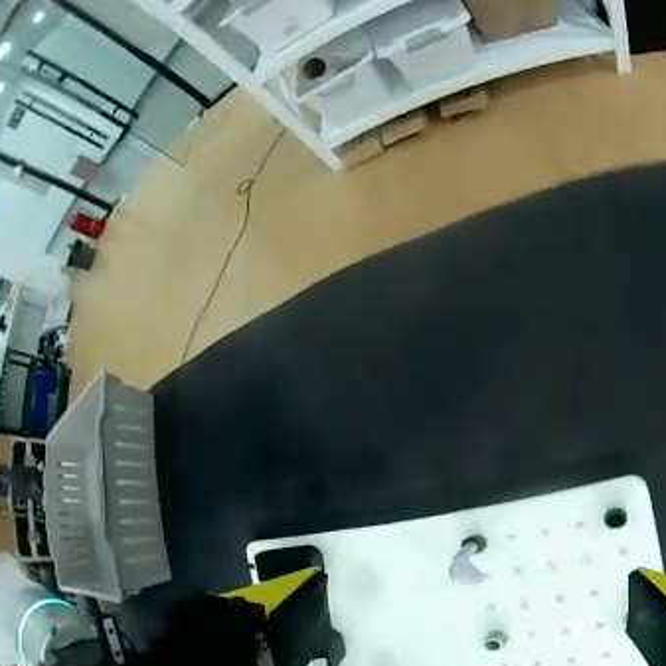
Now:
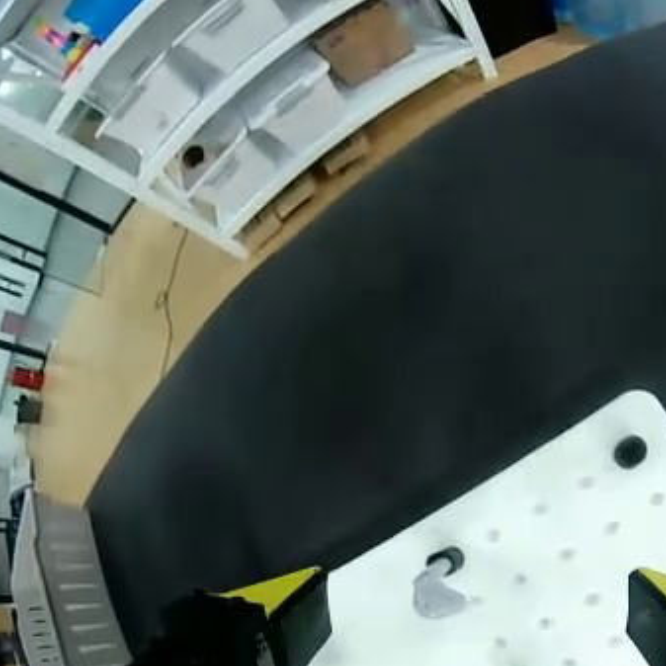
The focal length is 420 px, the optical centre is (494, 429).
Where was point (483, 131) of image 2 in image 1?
[597, 208]
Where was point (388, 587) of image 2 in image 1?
[423, 549]
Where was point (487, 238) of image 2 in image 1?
[571, 315]
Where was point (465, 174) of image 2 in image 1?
[571, 247]
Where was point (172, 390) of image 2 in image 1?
[271, 330]
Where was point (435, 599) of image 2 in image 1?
[461, 571]
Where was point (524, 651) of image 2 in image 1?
[505, 617]
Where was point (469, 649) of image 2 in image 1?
[467, 605]
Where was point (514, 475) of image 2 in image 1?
[536, 502]
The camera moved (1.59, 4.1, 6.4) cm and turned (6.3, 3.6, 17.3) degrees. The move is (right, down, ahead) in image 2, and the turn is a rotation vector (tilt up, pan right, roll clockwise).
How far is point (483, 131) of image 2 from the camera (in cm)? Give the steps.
Match in image 1: (597, 208)
Lens distortion: too large to triangulate
Depth by eye ≈ 19.4 cm
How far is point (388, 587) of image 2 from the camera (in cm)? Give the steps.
Match in image 1: (423, 549)
Lens distortion: too large to triangulate
Depth by eye ≈ 16.7 cm
